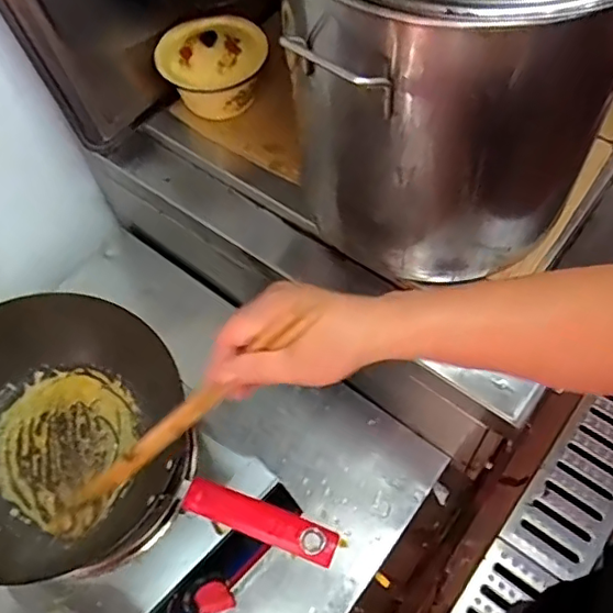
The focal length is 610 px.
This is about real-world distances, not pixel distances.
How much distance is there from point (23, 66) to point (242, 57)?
0.285 m

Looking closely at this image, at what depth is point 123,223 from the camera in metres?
1.096

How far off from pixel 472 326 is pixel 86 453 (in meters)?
0.499

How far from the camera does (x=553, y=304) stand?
1.413 feet

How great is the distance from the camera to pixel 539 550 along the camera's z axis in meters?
1.404

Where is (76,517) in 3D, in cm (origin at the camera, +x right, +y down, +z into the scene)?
(-25.4, 23.5, 67.8)

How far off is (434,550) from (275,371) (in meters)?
1.049

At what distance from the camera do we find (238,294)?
1010 millimetres

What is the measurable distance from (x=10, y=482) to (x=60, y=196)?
445 millimetres

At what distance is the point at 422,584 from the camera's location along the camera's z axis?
1.279 meters

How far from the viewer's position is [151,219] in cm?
106.4

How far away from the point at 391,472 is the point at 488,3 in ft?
2.061

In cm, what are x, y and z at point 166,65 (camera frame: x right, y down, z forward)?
(-19.0, -32.6, 84.5)

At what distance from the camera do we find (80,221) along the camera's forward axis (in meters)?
0.996

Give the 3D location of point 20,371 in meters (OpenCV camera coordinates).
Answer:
(-0.344, 0.080, 0.742)

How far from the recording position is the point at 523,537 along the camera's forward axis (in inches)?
56.09

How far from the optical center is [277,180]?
33.19 inches
